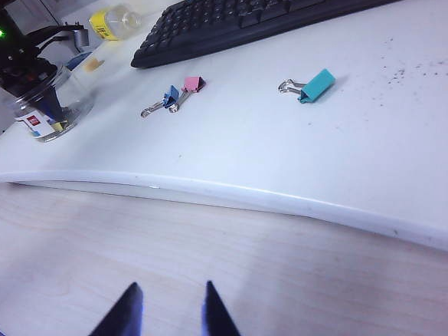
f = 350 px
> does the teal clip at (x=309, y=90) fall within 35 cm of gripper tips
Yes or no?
yes
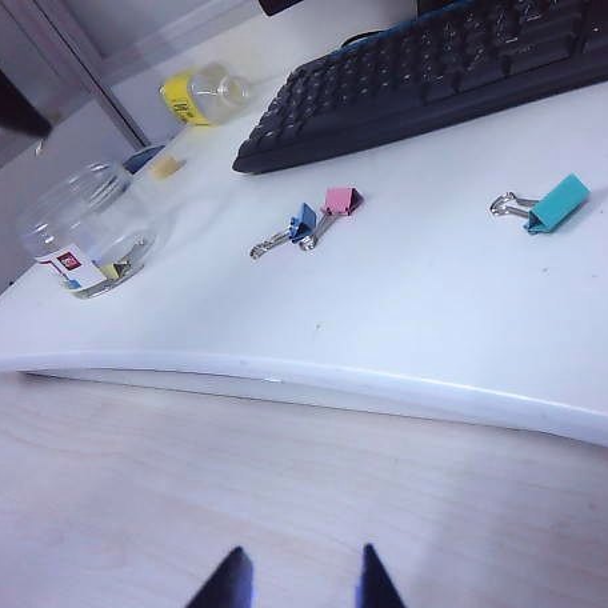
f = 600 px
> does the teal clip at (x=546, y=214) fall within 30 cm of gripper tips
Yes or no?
yes
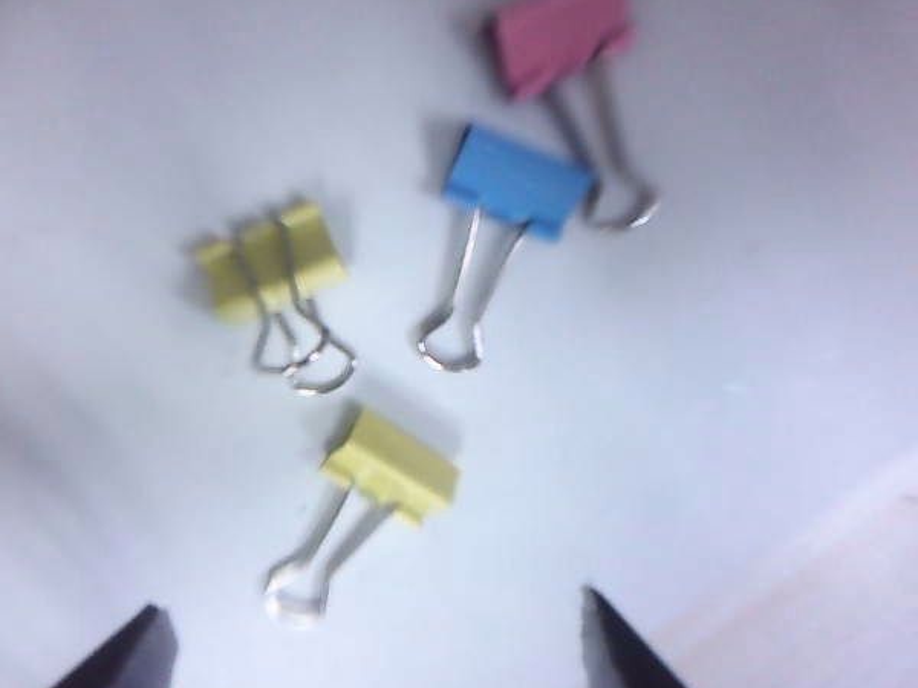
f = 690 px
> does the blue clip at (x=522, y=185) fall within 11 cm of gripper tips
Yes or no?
yes
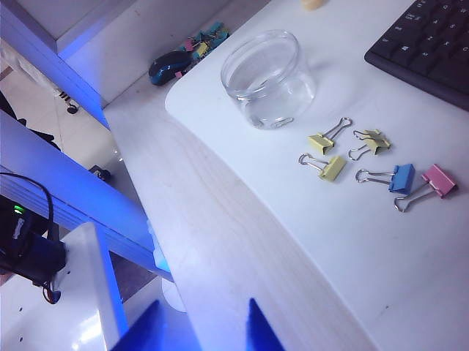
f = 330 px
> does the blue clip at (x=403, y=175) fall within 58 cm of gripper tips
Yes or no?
yes
